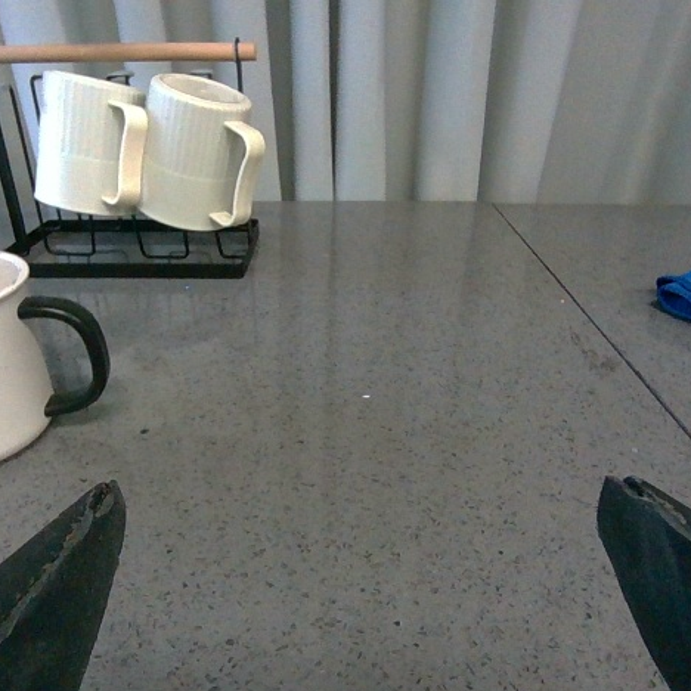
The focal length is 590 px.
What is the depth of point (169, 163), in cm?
43.2
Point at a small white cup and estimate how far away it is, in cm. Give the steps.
Position in the image: (93, 121)
Endpoints: (85, 212), (96, 78)
Size in the image = √((96 − 85)² + (212 − 78)²) = 134 px
Actual size ≈ 9.7 cm
Depth = focal length × actual size ÷ size in the image = 590 × 9.7 ÷ 134 = 42.7 cm
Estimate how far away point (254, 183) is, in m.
0.440
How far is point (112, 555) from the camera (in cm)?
9.4
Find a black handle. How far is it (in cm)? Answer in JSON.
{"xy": [37, 306], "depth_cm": 28.0}
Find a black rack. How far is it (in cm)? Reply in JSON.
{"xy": [77, 244], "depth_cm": 58.5}
